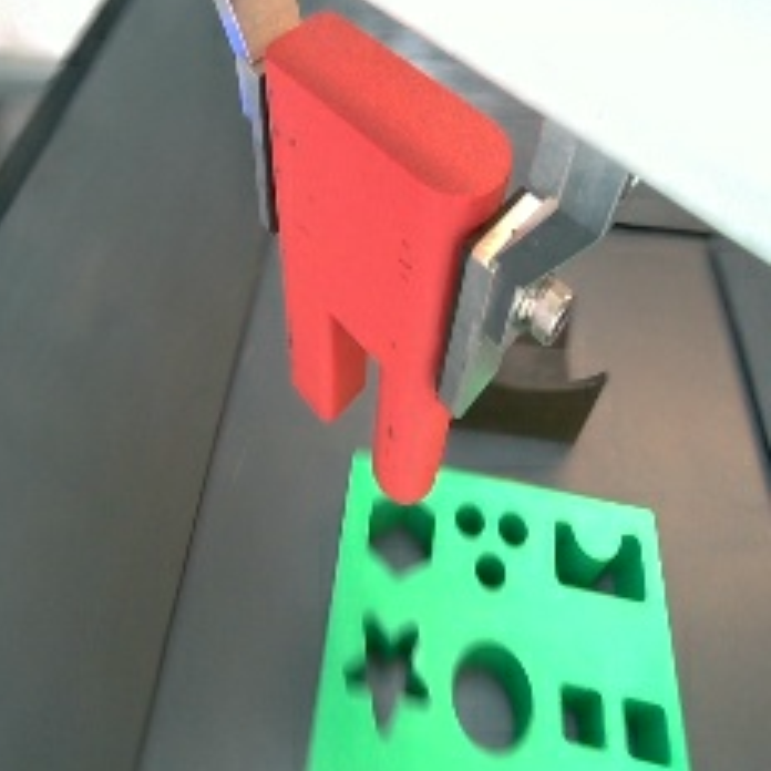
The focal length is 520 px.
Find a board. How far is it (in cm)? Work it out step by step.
Position in the image: (493, 643)
Edge pixels: (327, 631), (669, 631)
Span in pixels = 669 - 327 = 342 px
Actual span ≈ 23.3 cm
Distance from the camera = focal length · actual span / span in pixels = 520 · 23.3 / 342 = 35.4 cm
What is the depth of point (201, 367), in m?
0.481
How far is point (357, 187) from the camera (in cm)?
12.7
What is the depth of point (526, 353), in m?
0.508
